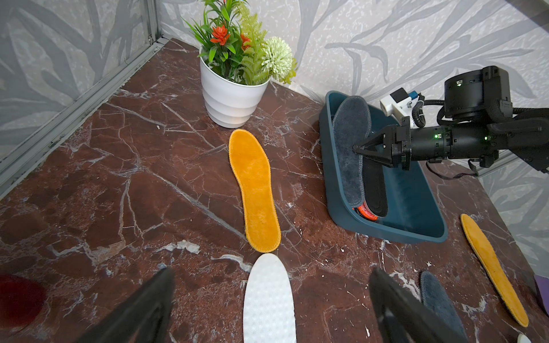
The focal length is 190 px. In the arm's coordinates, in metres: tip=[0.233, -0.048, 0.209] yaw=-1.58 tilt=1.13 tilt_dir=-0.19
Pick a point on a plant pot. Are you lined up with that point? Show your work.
Plant pot: at (234, 98)
Going straight down, the gripper lands at: (217, 304)
Gap right in the image ≈ -0.028 m, after correcting for the viewing angle (in raw pixels, the point is right of the landing spot)
Gap up in the image ≈ 0.276 m
Image right, in the arm's axes = (cos(yaw), sin(yaw)) = (cos(-1.58), sin(-1.58)) = (-0.009, -1.000)
Image up, in the arm's axes = (-sin(yaw), cos(yaw)) = (1.000, -0.009)
Move = gap right × image right + gap up × image up = -0.028 × (-0.009, -1.000) + 0.276 × (1.000, -0.009) = (0.276, 0.026) m
New position = tip + move = (0.233, -0.048) + (0.276, 0.026) = (0.509, -0.022) m
Distance to move = √(0.276² + 0.026²) = 0.277 m
Lined up (within 0.02 m)? 0.277 ≥ 0.02, so no
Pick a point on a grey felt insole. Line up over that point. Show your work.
Grey felt insole: at (349, 142)
Going straight down, the gripper lands at: (217, 304)
Gap right in the image ≈ 0.236 m
Gap up in the image ≈ 0.288 m
Image right, in the arm's axes = (cos(yaw), sin(yaw)) = (cos(-1.58), sin(-1.58)) = (-0.009, -1.000)
Image up, in the arm's axes = (-sin(yaw), cos(yaw)) = (1.000, -0.009)
Move = gap right × image right + gap up × image up = 0.236 × (-0.009, -1.000) + 0.288 × (1.000, -0.009) = (0.286, -0.239) m
New position = tip + move = (0.233, -0.048) + (0.286, -0.239) = (0.519, -0.287) m
Distance to move = √(0.286² + (-0.239)²) = 0.373 m
Lined up already (within 0.02 m)? 0.373 ≥ 0.02, so no
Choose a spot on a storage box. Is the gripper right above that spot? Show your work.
Storage box: at (386, 229)
Going straight down, the gripper lands at: (217, 304)
Gap right in the image ≈ 0.250 m
Gap up in the image ≈ 0.099 m
Image right, in the arm's axes = (cos(yaw), sin(yaw)) = (cos(-1.58), sin(-1.58)) = (-0.009, -1.000)
Image up, in the arm's axes = (-sin(yaw), cos(yaw)) = (1.000, -0.009)
Move = gap right × image right + gap up × image up = 0.250 × (-0.009, -1.000) + 0.099 × (1.000, -0.009) = (0.097, -0.251) m
New position = tip + move = (0.233, -0.048) + (0.097, -0.251) = (0.330, -0.299) m
Distance to move = √(0.097² + (-0.251)²) = 0.269 m
Lined up (within 0.02 m)? 0.269 ≥ 0.02, so no
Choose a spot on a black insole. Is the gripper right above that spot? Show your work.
Black insole: at (375, 183)
Going straight down, the gripper lands at: (217, 304)
Gap right in the image ≈ 0.309 m
Gap up in the image ≈ 0.216 m
Image right, in the arm's axes = (cos(yaw), sin(yaw)) = (cos(-1.58), sin(-1.58)) = (-0.009, -1.000)
Image up, in the arm's axes = (-sin(yaw), cos(yaw)) = (1.000, -0.009)
Move = gap right × image right + gap up × image up = 0.309 × (-0.009, -1.000) + 0.216 × (1.000, -0.009) = (0.213, -0.311) m
New position = tip + move = (0.233, -0.048) + (0.213, -0.311) = (0.446, -0.359) m
Distance to move = √(0.213² + (-0.311)²) = 0.377 m
Lined up (within 0.02 m)? 0.377 ≥ 0.02, so no
